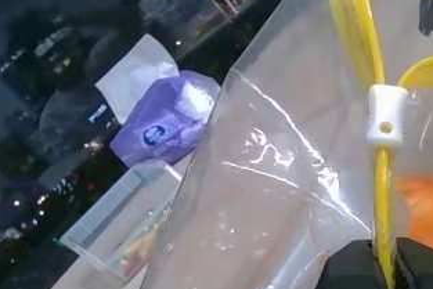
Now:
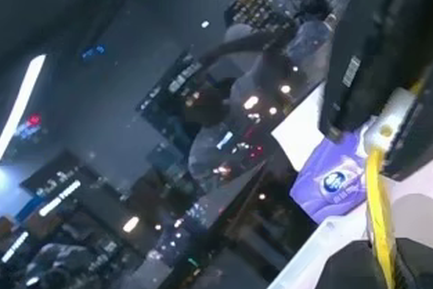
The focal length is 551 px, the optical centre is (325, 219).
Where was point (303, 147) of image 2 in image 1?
[130, 101]
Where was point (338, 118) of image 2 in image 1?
moved
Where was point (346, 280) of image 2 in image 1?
on the gripper
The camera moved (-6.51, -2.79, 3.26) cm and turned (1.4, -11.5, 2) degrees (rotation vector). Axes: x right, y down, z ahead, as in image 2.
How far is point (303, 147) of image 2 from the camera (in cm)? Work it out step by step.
In image 1: (130, 101)
Lens distortion: small
Corrected for the turn = (130, 101) rotated by (-1.4, 11.5, -2) degrees = (245, 125)
Disparity in x = 245 − 303 = -58 px
Pixels from centre = 245 − 325 = -80 px
Depth = (focal length × move right − pixels from centre × move ahead) ÷ disparity = (551 × (-6.51) − (-80) × 3.26) ÷ (-58) = (-3587.01 − (-260.8)) ÷ (-58) = -3326.21 ÷ (-58) = 57.3 cm
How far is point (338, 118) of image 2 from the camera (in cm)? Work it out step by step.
In image 1: it moved, so can't triangulate
Depth by eye ≈ 8.5 cm
